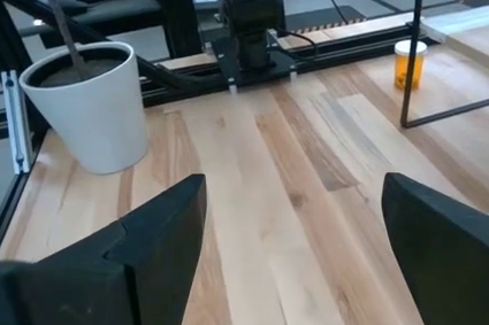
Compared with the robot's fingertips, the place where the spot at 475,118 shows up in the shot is higher.
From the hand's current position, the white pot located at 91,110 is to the left.
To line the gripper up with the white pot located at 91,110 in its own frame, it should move 20.9 cm left and 8.1 cm down.
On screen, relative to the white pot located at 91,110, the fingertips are lower.
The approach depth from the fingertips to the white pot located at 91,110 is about 31.6 cm.
